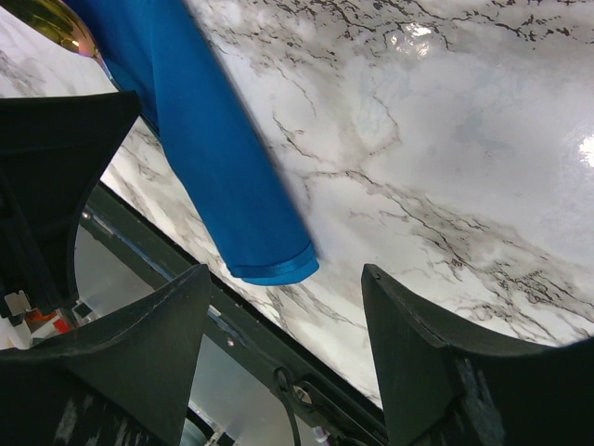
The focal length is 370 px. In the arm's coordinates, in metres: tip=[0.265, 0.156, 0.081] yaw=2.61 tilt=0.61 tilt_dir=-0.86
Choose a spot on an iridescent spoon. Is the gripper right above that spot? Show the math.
Iridescent spoon: at (50, 18)
Where the gripper would land: (359, 193)
Error right in the image ≈ -0.174 m
Error up in the image ≈ 0.074 m
Image right, in the arm's axes = (cos(yaw), sin(yaw)) = (cos(2.61), sin(2.61)) = (-0.862, 0.507)
Image up, in the arm's axes = (-sin(yaw), cos(yaw)) = (-0.507, -0.862)
Move = error right * image right + error up * image up = -0.174 * (-0.862, 0.507) + 0.074 * (-0.507, -0.862) = (0.112, -0.152) m
New position = tip + move = (0.265, 0.156) + (0.112, -0.152) = (0.377, 0.004) m
Distance to move = sqrt(0.112^2 + (-0.152)^2) = 0.189 m
Lined up (within 0.02 m)? 0.189 >= 0.02, so no
